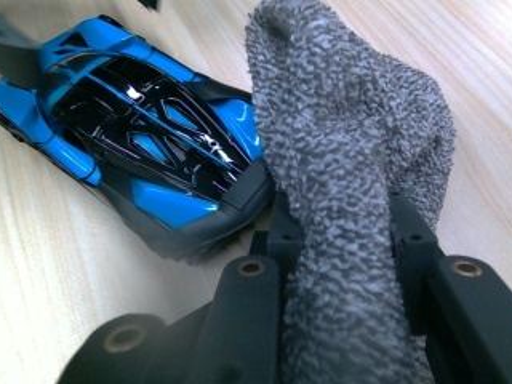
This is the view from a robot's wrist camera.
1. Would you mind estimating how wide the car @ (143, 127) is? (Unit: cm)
6.1
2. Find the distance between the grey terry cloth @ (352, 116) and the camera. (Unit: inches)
3.7
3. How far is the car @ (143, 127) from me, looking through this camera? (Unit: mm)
130
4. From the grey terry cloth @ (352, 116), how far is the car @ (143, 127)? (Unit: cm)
8.3
